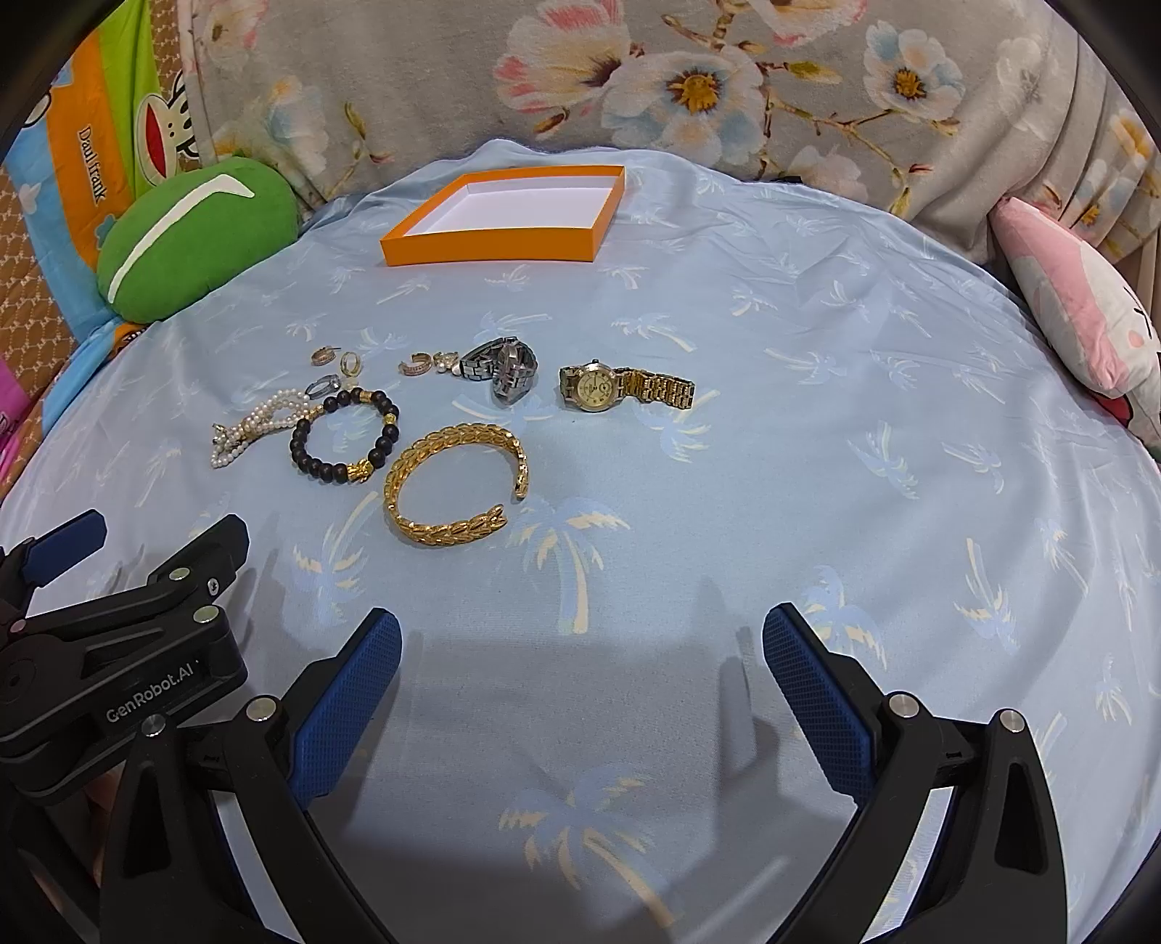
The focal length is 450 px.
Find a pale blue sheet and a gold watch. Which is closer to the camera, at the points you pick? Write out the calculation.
Pale blue sheet: at (835, 451), depth ≈ 18.6 cm
Gold watch: at (625, 385), depth ≈ 20.8 cm
Depths: 18.6 < 20.8
Closer: pale blue sheet
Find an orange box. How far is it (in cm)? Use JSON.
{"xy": [494, 244], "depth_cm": 34.0}
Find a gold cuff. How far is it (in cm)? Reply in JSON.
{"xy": [456, 480], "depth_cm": 17.7}
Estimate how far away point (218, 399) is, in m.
0.231
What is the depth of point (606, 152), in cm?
44.9
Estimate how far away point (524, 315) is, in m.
0.275
